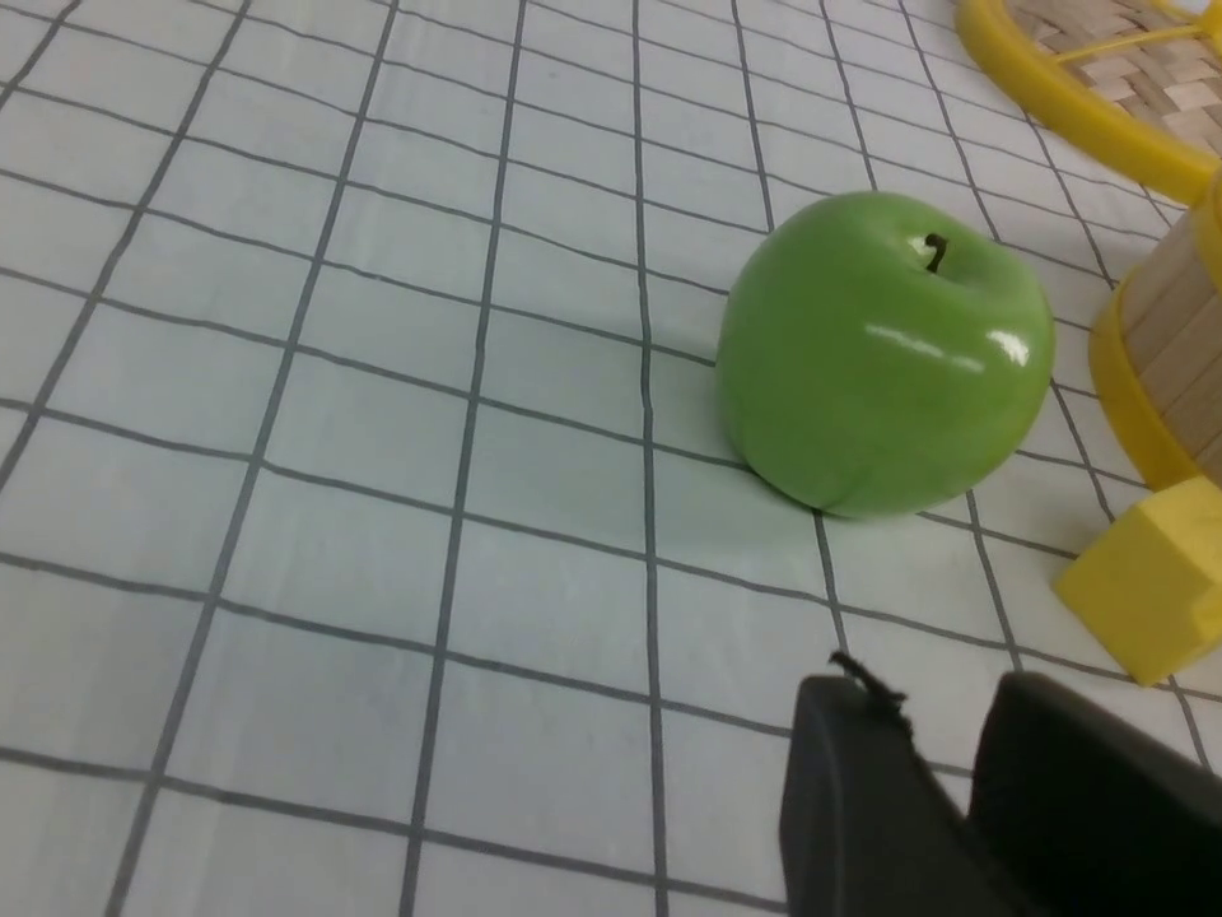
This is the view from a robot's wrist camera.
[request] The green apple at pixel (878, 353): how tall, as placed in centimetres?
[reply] 6.9 cm
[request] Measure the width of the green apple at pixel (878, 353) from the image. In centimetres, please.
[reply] 7.5 cm
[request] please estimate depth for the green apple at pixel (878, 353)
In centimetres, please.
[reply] 25.5 cm
